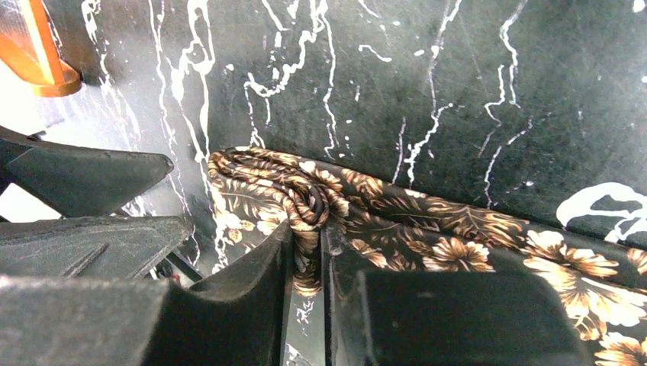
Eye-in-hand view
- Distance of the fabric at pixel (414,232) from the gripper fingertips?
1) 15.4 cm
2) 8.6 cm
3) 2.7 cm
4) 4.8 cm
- 4)
